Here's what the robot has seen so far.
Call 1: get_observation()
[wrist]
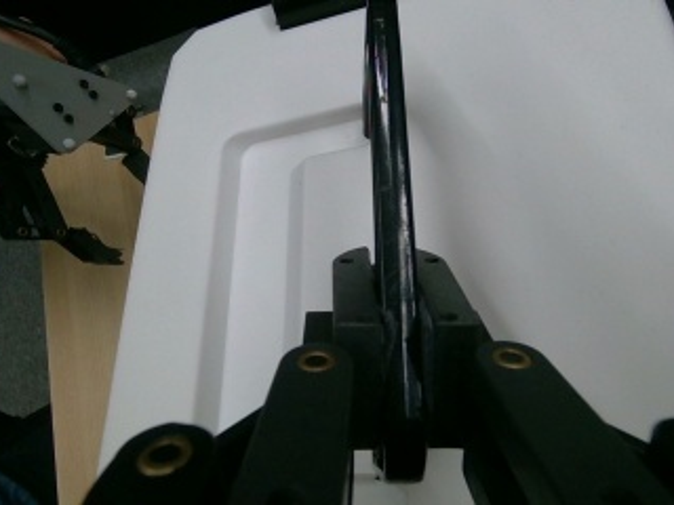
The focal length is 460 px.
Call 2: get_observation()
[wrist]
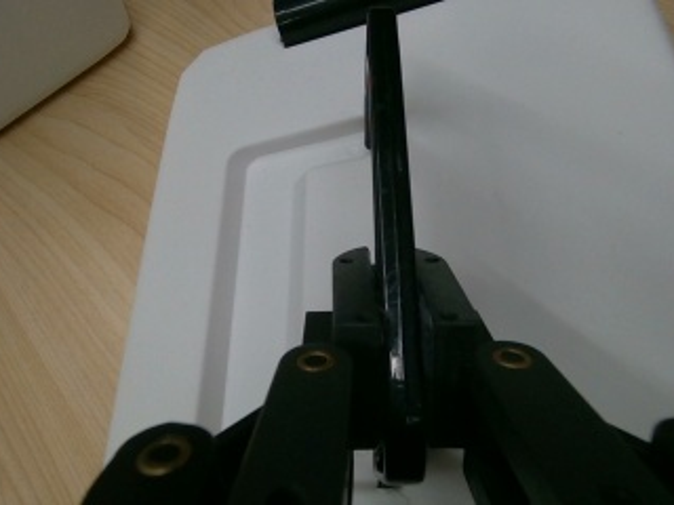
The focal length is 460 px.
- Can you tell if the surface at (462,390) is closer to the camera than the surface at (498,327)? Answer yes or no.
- Yes.
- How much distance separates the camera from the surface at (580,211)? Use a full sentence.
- From where the picture was taken, the surface at (580,211) is about 0.137 m away.
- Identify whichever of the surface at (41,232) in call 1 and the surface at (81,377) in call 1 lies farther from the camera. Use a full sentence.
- When the surface at (41,232) in call 1 and the surface at (81,377) in call 1 are compared by camera distance, the farther is the surface at (81,377) in call 1.
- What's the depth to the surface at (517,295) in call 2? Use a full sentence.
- Judging by eye, the surface at (517,295) in call 2 is 0.132 m from the camera.
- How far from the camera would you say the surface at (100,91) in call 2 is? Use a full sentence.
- Looking through the camera, the surface at (100,91) in call 2 is about 0.248 m away.
